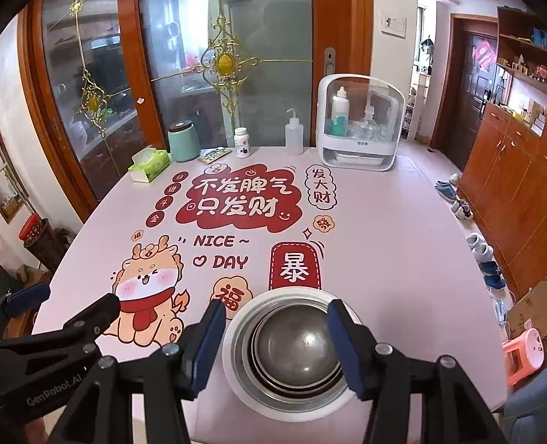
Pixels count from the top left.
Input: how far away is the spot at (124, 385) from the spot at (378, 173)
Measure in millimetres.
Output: 783
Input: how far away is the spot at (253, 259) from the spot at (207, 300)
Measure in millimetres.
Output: 127
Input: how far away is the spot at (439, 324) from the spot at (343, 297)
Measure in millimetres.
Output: 207
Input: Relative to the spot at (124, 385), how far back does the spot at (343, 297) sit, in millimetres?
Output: 329
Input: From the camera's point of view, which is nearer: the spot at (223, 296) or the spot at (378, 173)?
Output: spot at (223, 296)
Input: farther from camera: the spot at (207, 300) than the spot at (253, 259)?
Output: no
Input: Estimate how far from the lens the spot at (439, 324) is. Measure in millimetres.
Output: 324
